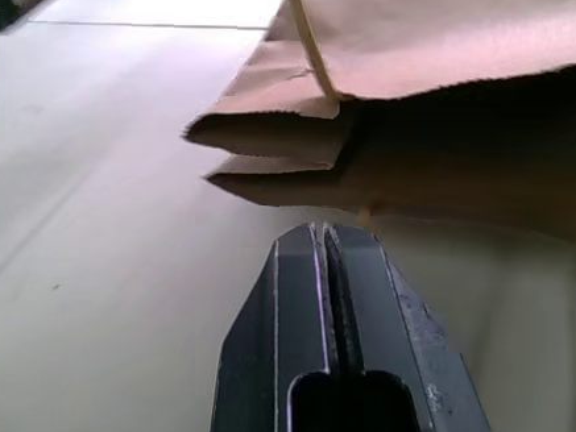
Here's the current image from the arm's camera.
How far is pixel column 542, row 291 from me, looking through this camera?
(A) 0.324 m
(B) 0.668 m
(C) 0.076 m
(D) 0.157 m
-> D
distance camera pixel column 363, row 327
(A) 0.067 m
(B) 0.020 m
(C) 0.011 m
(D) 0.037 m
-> A
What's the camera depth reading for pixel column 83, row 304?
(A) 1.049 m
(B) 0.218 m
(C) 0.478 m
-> B
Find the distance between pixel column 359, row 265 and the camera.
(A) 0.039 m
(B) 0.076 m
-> B
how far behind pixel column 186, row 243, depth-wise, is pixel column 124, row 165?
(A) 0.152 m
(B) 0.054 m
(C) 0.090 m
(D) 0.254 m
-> B
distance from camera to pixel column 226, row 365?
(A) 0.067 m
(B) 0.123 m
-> A
